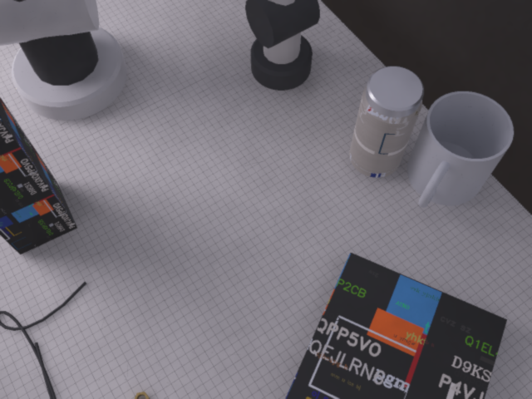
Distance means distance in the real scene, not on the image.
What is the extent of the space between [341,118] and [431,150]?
151 millimetres

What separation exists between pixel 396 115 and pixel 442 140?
15.2 cm

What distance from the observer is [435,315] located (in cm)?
56.3

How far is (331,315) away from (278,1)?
0.344 metres

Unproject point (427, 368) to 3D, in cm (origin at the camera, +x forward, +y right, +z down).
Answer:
(53.9, 15.4, 16.2)

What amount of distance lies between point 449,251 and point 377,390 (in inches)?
7.09

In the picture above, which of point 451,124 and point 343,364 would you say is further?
point 451,124

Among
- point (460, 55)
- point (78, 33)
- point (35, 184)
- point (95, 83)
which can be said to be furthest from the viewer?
point (460, 55)

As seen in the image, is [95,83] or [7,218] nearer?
[7,218]

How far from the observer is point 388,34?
95.4 centimetres

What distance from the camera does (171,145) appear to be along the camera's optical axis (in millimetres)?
688

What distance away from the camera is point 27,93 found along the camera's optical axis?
0.682m

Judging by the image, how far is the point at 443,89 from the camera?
901 millimetres

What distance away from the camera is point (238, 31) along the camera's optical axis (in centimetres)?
77.5

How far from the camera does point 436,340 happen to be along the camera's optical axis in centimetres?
55.1

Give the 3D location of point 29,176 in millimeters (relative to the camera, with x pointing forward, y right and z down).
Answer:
(526, -220, -21)

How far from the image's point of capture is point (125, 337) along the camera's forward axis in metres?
0.578
